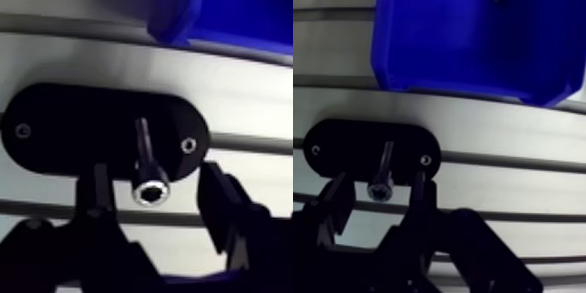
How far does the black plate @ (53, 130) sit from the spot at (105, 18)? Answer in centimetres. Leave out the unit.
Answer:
5.9
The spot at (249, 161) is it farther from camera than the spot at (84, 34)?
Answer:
yes
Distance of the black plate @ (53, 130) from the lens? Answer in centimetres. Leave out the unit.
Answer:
20.5
